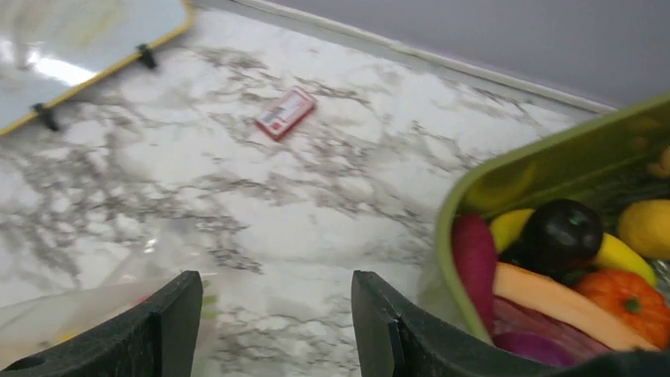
### Straight-line distance, gripper fingertips to the banana at pixel (616,257)?
1. 62 cm
2. 99 cm
3. 39 cm
3

### How far does the hand need to go straight ahead to be even with the yellow toy fruit at pixel (660,223)?
1. 7 cm
2. 16 cm
2

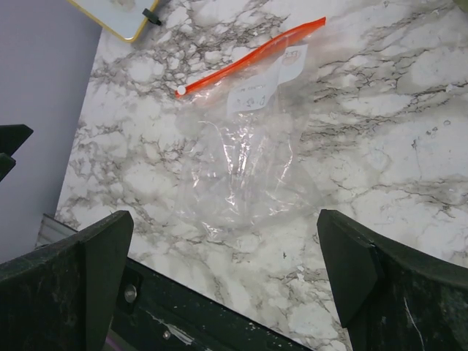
### Straight-line distance, gripper fingertips to the orange-red zipper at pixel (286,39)?
1. 35 cm
2. 8 cm
3. 21 cm
4. 13 cm
1

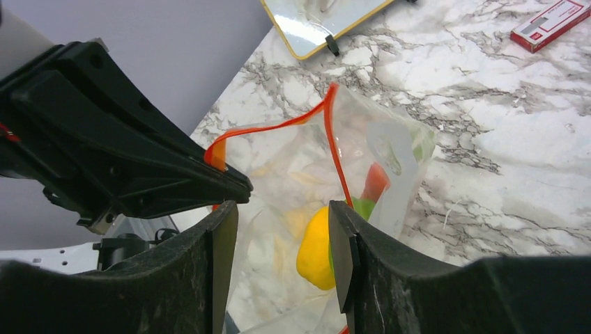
### Straight-line distance, gripper fingertips to the bag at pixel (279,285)?
1. 32 cm
2. 168 cm
3. 55 cm
4. 97 cm
1

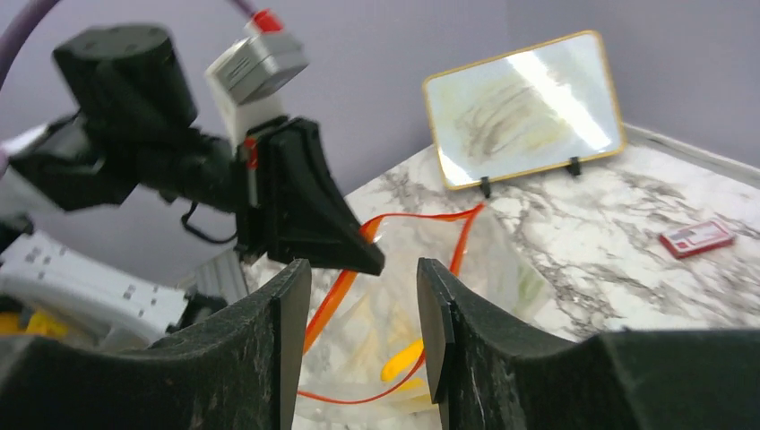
### Straight-line distance, gripper fingertips to the bag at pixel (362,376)?
1. 80 cm
2. 42 cm
2

